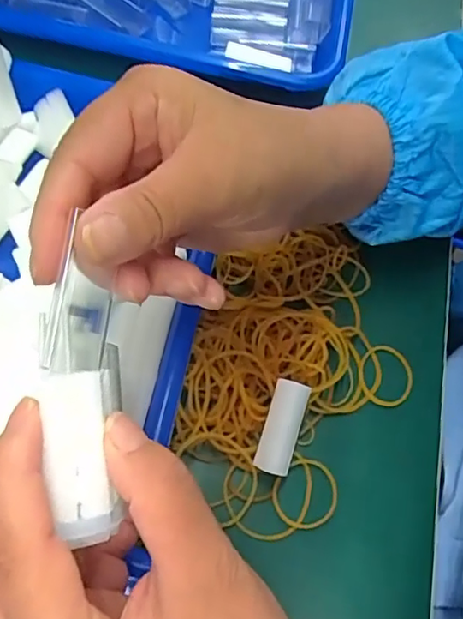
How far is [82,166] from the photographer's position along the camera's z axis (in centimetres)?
19.5

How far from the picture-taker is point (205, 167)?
193 mm

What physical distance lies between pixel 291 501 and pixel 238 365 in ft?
0.236

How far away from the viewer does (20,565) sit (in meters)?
0.155

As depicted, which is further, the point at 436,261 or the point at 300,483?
the point at 436,261

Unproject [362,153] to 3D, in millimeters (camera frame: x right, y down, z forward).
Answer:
(59, -71, 257)

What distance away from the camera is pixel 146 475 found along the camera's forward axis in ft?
0.580

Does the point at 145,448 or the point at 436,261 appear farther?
the point at 436,261

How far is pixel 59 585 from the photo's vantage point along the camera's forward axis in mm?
157

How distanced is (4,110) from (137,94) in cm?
18.0

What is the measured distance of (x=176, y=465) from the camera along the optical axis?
18.3 cm

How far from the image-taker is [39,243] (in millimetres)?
190

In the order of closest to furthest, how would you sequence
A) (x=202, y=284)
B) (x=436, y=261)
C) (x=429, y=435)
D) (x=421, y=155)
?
(x=202, y=284) < (x=421, y=155) < (x=429, y=435) < (x=436, y=261)

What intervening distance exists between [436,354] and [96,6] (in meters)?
0.325

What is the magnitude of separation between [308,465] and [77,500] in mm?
146

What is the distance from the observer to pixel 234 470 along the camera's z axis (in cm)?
29.0

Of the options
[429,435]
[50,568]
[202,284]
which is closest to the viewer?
[50,568]

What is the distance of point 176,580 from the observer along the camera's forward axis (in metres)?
0.166

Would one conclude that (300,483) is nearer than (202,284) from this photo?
No

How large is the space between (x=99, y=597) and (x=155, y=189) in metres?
0.146

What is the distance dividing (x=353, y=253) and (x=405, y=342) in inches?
2.34

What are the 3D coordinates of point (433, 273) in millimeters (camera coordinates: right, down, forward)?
(120, -21, 343)

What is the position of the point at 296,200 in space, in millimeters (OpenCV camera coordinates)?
(26, -44, 227)
